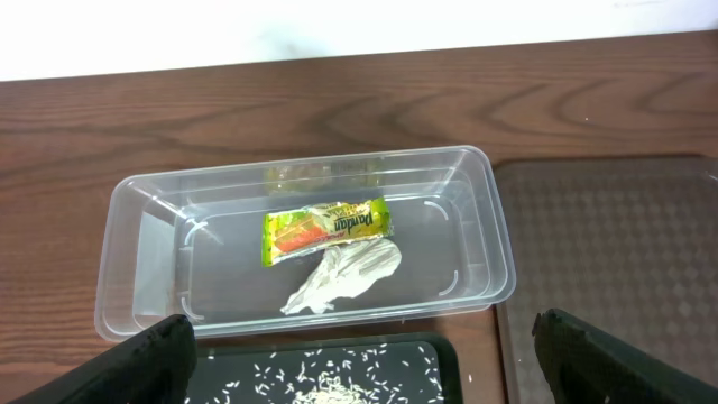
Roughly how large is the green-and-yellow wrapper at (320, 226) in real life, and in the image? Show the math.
Physical size ≈ 13.3 cm
Edges: (263, 241), (389, 209)
Size in the image = √((389 - 263)² + (241 - 209)²) = 130 px
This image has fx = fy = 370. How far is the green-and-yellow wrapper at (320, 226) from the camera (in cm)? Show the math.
Depth = focal length × physical size / size in the image = 370 × 13.3 / 130 = 37.9 cm
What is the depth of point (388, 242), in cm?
36.3
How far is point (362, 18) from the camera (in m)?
0.424
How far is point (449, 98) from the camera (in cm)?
45.5
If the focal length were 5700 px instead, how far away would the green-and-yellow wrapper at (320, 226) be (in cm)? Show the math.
Depth = focal length × physical size / size in the image = 5700 × 13.3 / 130 = 583.2 cm
